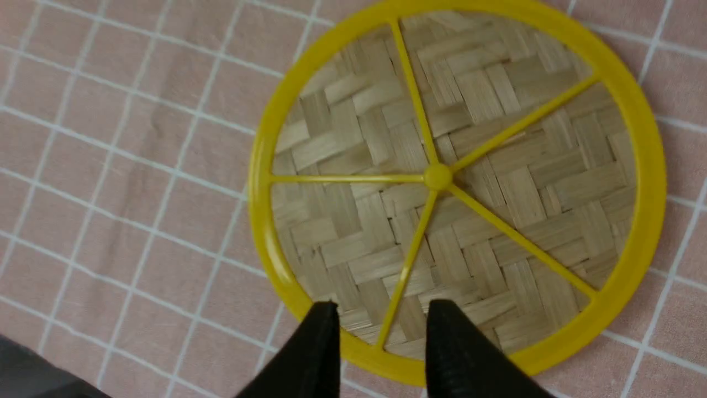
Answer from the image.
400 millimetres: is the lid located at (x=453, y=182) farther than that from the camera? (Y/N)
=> N.
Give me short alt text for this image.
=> A gripper over a round yellow-rimmed woven disc on a pink tiled surface.
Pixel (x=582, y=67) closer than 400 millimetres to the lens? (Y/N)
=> Y.
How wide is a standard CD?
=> A standard CD is 120 mm in diameter.
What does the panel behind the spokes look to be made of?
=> It looks like woven strips of bamboo or a similar plant fibre.
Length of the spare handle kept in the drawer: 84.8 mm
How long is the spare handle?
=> 84.8 mm
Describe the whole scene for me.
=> A round woven panel with a yellow rim and yellow spokes lies on a pinkish surface with a pale grid pattern. Two dark gripper fingers reach in from the bottom edge, and another dark object shows at the lower left corner.
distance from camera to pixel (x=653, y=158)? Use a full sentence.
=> In this image, the depth of pixel (x=653, y=158) is roughly 255 millimetres.
